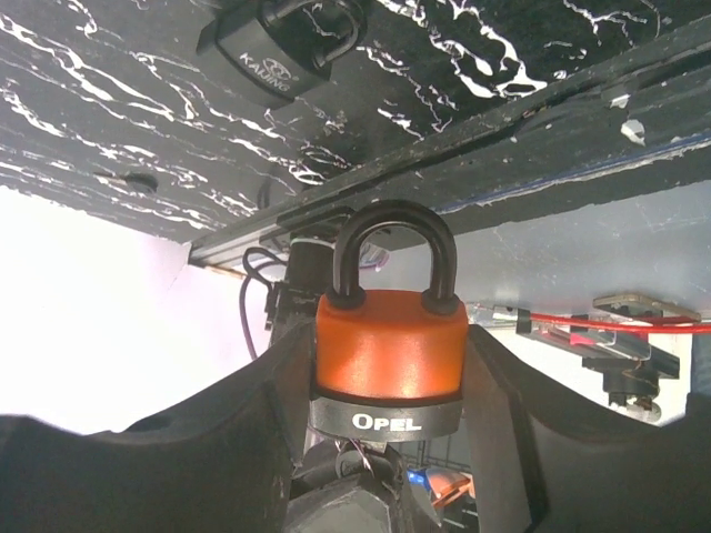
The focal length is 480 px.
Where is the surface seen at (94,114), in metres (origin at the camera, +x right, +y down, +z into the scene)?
(-0.207, -0.121, 0.402)

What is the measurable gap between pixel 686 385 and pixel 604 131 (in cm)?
95.3

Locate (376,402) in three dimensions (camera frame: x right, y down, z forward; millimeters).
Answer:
(6, 37, 130)

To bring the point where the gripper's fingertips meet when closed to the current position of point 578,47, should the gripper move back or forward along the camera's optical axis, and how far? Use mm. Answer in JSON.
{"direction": "forward", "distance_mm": 89}

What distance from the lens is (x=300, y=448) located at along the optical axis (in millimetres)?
116

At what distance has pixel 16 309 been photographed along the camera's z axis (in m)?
0.67

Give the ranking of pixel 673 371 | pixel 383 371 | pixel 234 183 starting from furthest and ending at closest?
pixel 673 371 → pixel 234 183 → pixel 383 371

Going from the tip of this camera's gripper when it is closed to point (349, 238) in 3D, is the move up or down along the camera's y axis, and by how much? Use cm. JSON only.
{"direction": "up", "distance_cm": 2.7}

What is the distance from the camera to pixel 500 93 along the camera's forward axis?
0.934ft

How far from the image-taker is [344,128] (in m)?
0.35

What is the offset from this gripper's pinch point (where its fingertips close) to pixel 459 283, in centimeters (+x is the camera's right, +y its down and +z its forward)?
(15.0, 0.7, 55.7)

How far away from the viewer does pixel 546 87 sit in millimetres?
272

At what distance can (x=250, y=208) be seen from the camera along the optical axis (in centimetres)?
54.5

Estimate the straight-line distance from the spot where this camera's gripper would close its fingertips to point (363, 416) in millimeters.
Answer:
28

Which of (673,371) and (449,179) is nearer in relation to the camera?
(449,179)

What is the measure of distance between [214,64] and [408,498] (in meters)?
0.23

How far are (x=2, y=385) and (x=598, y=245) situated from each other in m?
0.75

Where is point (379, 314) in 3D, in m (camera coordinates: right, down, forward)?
(0.007, 0.013, 0.132)

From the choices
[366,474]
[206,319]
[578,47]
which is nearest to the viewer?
[366,474]

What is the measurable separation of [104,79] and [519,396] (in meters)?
0.37

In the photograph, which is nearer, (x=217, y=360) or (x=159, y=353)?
(x=159, y=353)

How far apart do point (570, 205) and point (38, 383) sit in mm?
701

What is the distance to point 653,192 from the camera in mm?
356

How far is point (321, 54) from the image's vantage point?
0.26m

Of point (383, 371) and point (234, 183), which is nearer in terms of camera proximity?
point (383, 371)

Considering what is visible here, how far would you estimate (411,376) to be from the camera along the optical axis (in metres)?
0.13

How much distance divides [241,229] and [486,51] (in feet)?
1.44
